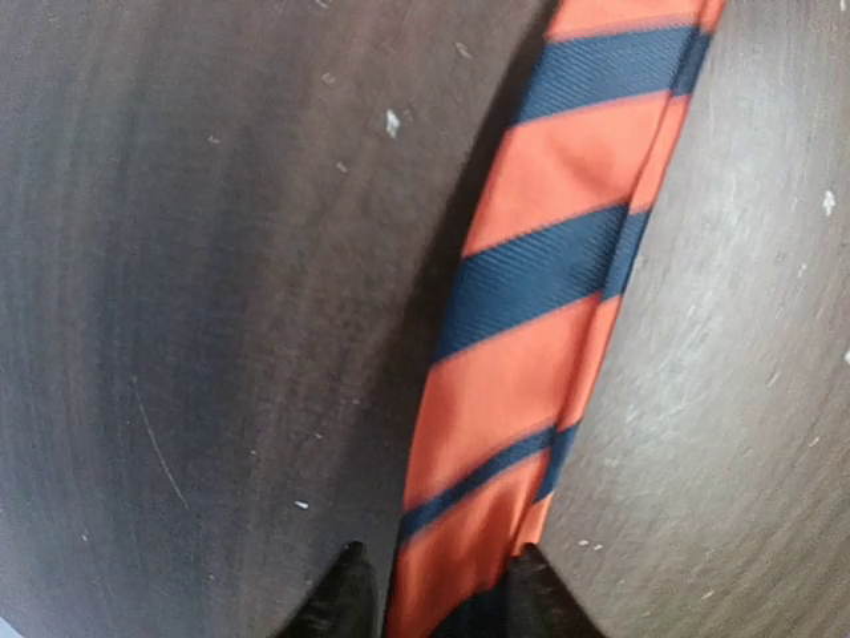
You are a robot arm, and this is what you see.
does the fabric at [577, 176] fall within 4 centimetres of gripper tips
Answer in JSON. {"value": false}
